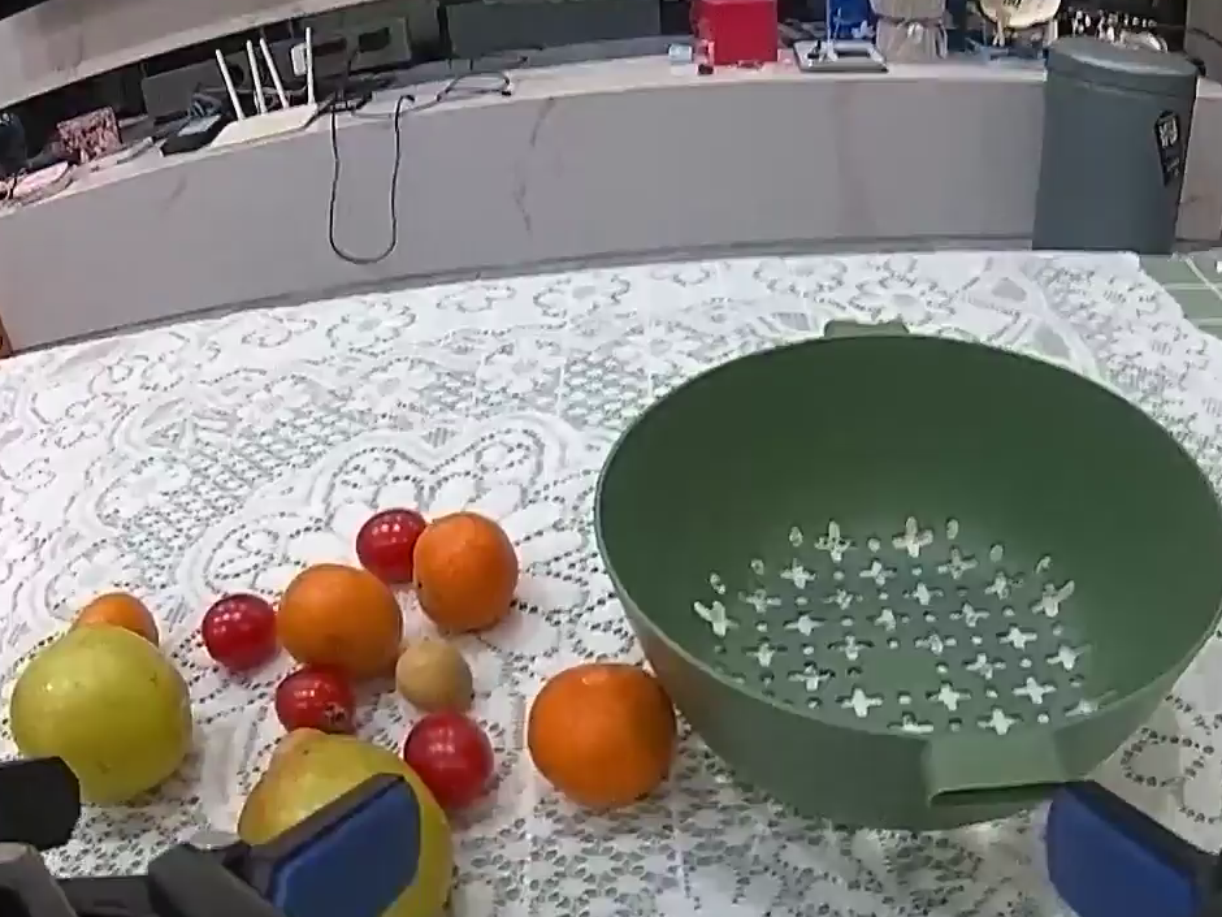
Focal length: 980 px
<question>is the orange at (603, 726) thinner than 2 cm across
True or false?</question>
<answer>False.</answer>
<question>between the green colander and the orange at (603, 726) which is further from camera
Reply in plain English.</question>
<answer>The green colander lies farther out.</answer>
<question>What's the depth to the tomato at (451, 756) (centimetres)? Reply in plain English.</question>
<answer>That's 29.1 cm.</answer>
